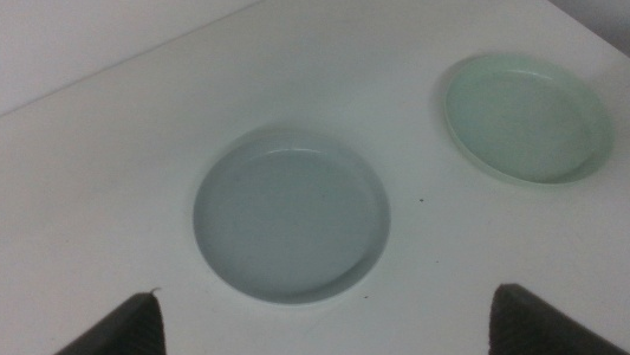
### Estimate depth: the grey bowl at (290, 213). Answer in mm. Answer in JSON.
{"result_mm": 524}

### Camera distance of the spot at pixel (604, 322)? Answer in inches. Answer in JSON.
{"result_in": 18.9}

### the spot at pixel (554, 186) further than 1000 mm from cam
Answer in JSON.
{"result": false}

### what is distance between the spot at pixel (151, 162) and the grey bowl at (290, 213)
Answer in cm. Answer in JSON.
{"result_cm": 15.8}

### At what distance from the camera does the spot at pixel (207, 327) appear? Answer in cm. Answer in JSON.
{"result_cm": 46.0}

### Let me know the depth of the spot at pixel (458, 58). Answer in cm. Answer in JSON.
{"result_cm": 66.6}

